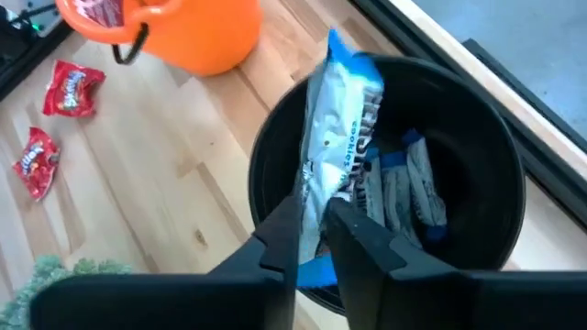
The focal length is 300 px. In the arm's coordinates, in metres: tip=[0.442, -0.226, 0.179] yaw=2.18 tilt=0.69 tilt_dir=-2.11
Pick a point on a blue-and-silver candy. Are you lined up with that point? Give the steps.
Blue-and-silver candy: pixel (339, 156)
Going straight down, the gripper lands at: (320, 213)
Error right in the image ≈ 0.009 m
Error up in the image ≈ 0.020 m
Image right, in the arm's axes = (cos(yaw), sin(yaw)) = (cos(2.18), sin(2.18)) = (-0.572, 0.820)
Image up, in the arm's axes = (-sin(yaw), cos(yaw)) = (-0.820, -0.572)
Move = error right × image right + error up × image up = 0.009 × (-0.572, 0.820) + 0.020 × (-0.820, -0.572) = (-0.022, -0.004) m
Goal = tip + move = (0.442, -0.226) + (-0.022, -0.004) = (0.420, -0.230) m
Length of the move = √((-0.022)² + (-0.004)²) = 0.022 m
Lined up (within 0.02 m)? 0.022 ≥ 0.02, so no
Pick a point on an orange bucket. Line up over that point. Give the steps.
Orange bucket: pixel (184, 32)
Going straight down, the gripper lands at: (320, 213)
Error right in the image ≈ -0.121 m
Error up in the image ≈ 0.152 m
Image right, in the arm's axes = (cos(yaw), sin(yaw)) = (cos(2.18), sin(2.18)) = (-0.572, 0.820)
Image up, in the arm's axes = (-sin(yaw), cos(yaw)) = (-0.820, -0.572)
Move = error right × image right + error up × image up = -0.121 × (-0.572, 0.820) + 0.152 × (-0.820, -0.572) = (-0.055, -0.186) m
Goal = tip + move = (0.442, -0.226) + (-0.055, -0.186) = (0.387, -0.412) m
Length of the move = √((-0.055)² + (-0.186)²) = 0.194 m
Lined up already (within 0.02 m)? 0.194 ≥ 0.02, so no
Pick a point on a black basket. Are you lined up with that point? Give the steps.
Black basket: pixel (486, 138)
Going straight down, the gripper lands at: (320, 213)
Error right in the image ≈ 0.078 m
Error up in the image ≈ 0.046 m
Image right, in the arm's axes = (cos(yaw), sin(yaw)) = (cos(2.18), sin(2.18)) = (-0.572, 0.820)
Image up, in the arm's axes = (-sin(yaw), cos(yaw)) = (-0.820, -0.572)
Move = error right × image right + error up × image up = 0.078 × (-0.572, 0.820) + 0.046 × (-0.820, -0.572) = (-0.082, 0.038) m
Goal = tip + move = (0.442, -0.226) + (-0.082, 0.038) = (0.360, -0.188) m
Length of the move = √((-0.082)² + 0.038²) = 0.090 m
Lined up (within 0.02 m)? 0.090 ≥ 0.02, so no
